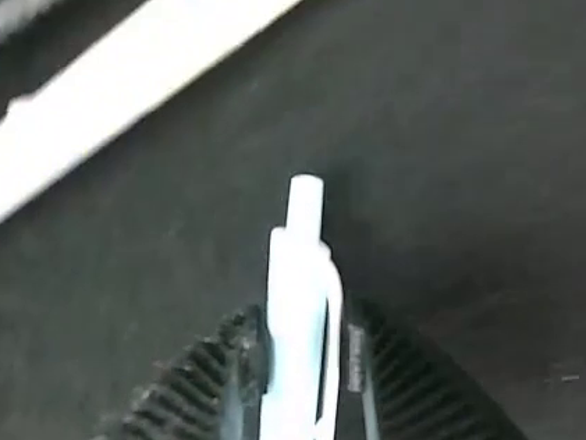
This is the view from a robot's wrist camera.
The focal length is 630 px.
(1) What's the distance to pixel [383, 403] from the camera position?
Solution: 10.1 cm
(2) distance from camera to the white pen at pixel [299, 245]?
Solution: 12.3 cm
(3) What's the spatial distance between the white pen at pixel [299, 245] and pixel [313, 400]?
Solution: 3.4 cm
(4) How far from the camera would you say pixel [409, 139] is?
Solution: 11.5 cm
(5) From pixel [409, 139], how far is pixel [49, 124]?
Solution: 6.6 cm
